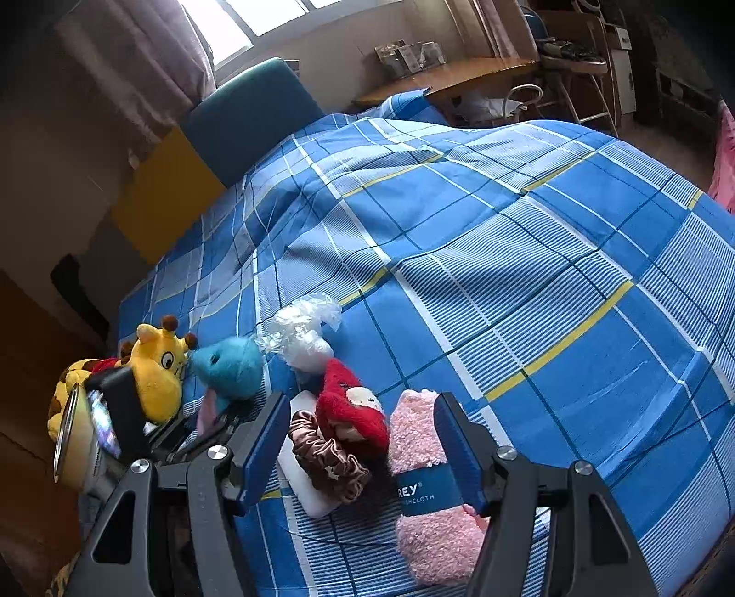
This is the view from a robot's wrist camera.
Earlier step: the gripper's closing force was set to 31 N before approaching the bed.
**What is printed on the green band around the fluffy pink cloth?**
The band around the pink cloth is blue rather than green, and the letters "REY" can be seen on it.

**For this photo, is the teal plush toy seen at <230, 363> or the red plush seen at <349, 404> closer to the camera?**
red plush

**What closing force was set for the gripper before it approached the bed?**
The closing force was set to 31 N.

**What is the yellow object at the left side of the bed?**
It is a yellow giraffe plush toy with brown markings.

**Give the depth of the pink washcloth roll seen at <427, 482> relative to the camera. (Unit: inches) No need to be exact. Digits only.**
5

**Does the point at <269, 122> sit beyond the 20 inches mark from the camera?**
Yes

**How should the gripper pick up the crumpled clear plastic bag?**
Pinch it gently by a gathered part and lift slowly, since thin plastic can slip or tear.

